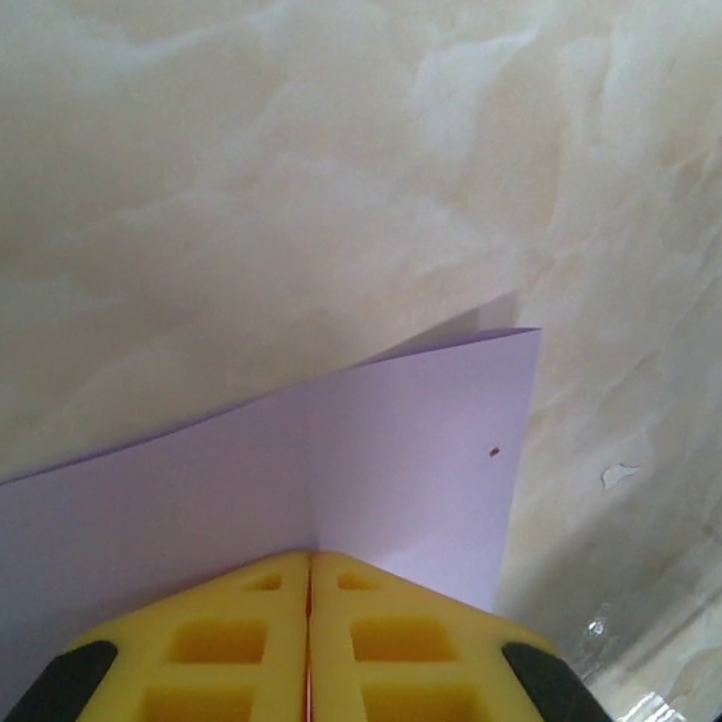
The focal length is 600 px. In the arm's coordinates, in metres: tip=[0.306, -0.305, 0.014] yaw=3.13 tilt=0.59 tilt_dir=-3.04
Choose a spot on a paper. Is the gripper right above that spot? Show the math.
Paper: at (382, 462)
Where the gripper would land: (307, 579)
Error right in the image ≈ 0.013 m
Error up in the image ≈ 0.017 m
Image right, in the arm's axes = (cos(yaw), sin(yaw)) = (cos(3.13), sin(3.13)) = (-1.000, 0.012)
Image up, in the arm's axes = (-sin(yaw), cos(yaw)) = (-0.012, -1.000)
Move = error right * image right + error up * image up = 0.013 * (-1.000, 0.012) + 0.017 * (-0.012, -1.000) = (-0.013, -0.017) m
Target = tip + move = (0.306, -0.305) + (-0.013, -0.017) = (0.293, -0.322) m
Distance to move = sqrt((-0.013)^2 + (-0.017)^2) = 0.021 m
Lined up (within 0.02 m)? 0.021 >= 0.02, so no
